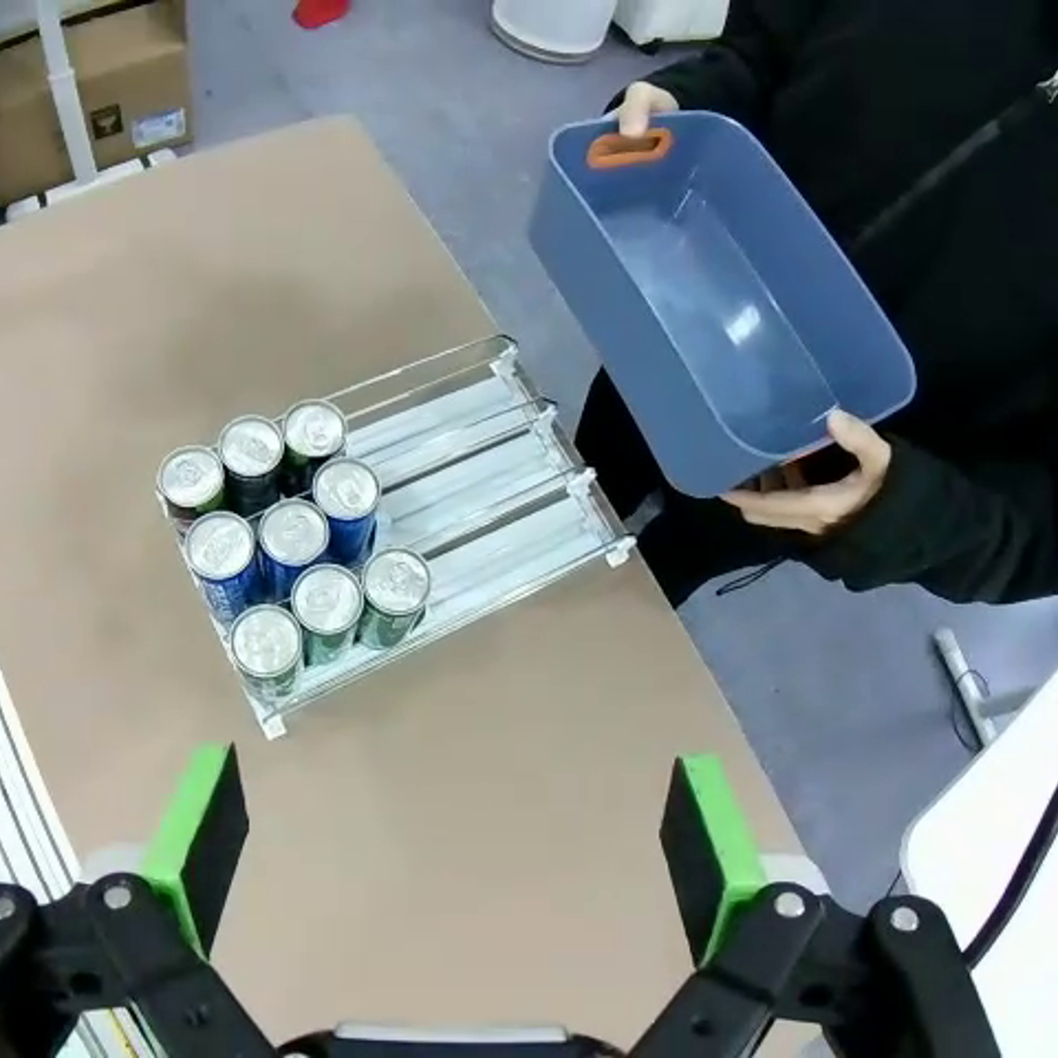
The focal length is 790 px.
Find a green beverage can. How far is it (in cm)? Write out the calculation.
Location: (395, 578)
Edges: (365, 598), (427, 601)
Span in pixels = √((427 - 365)² + (601 - 598)²) = 62 px
Real span ≈ 4.5 cm
Depth = focal length · real span / span in pixels = 790 · 4.5 / 62 = 57.3 cm
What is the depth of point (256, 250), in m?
0.816
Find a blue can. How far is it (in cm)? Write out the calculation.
Location: (219, 541)
Edges: (198, 578), (254, 552)
Span in pixels = √((254 - 198)² + (578 - 552)²) = 62 px
Real span ≈ 4.5 cm
Depth = focal length · real span / span in pixels = 790 · 4.5 / 62 = 57.3 cm
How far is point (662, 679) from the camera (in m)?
0.726
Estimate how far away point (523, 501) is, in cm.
76.0
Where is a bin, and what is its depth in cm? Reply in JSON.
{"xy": [724, 309], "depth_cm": 59.1}
